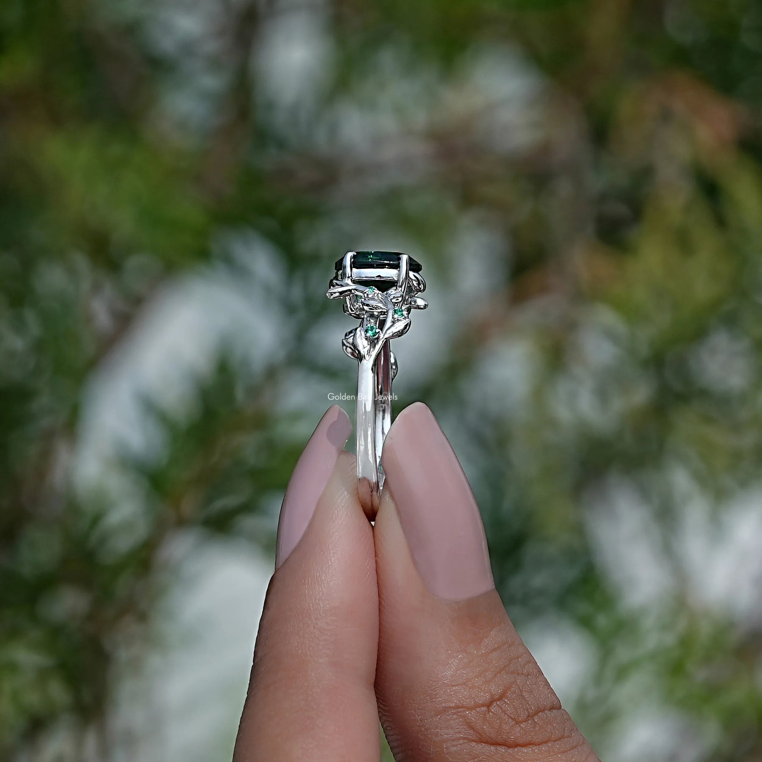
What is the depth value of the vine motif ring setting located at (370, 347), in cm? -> 12.7 cm.
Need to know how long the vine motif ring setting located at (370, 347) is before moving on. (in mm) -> 26 mm.
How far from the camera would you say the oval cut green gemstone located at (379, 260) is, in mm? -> 128 mm.
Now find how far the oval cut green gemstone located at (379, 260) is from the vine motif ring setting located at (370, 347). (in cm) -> 0.8 cm.
